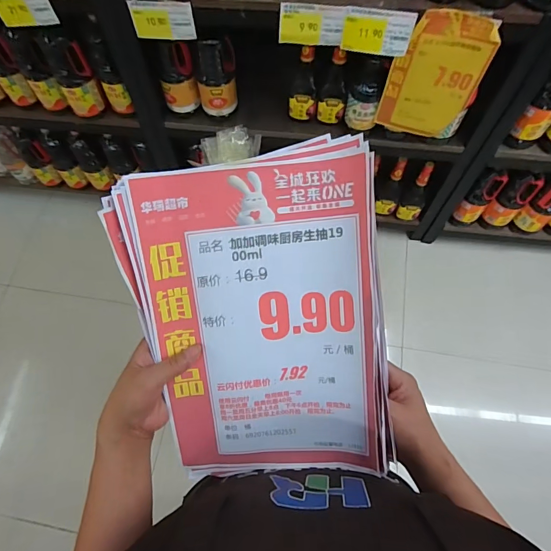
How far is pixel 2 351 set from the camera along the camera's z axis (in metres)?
1.413

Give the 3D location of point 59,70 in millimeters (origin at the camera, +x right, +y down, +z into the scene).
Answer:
(-626, -583, 1119)

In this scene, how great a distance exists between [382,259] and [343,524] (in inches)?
54.95

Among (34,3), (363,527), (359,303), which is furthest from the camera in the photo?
(34,3)

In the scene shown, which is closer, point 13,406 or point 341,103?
point 341,103

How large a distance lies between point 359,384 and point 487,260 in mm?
1458

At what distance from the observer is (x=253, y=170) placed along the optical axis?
0.327 meters

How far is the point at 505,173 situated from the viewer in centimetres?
131.2

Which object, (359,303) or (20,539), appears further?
(20,539)

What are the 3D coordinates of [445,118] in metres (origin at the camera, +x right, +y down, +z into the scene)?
(0.455, -0.416, 1.089)

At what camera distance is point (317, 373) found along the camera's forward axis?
0.362 metres

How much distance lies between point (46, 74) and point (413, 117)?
106.4 centimetres

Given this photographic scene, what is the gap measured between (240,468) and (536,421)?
4.765 feet

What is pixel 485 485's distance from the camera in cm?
136.7

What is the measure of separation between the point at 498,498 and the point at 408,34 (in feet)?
4.918

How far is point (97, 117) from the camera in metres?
1.273

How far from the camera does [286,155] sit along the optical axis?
335mm

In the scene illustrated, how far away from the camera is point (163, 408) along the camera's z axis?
353 mm

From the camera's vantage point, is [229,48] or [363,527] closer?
[363,527]

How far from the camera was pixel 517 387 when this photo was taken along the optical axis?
1.480m

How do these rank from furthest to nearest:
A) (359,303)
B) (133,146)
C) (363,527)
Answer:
1. (133,146)
2. (359,303)
3. (363,527)

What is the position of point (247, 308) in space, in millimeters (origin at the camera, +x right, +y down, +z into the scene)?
(-26, 32, 345)

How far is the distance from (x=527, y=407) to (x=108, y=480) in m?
1.634
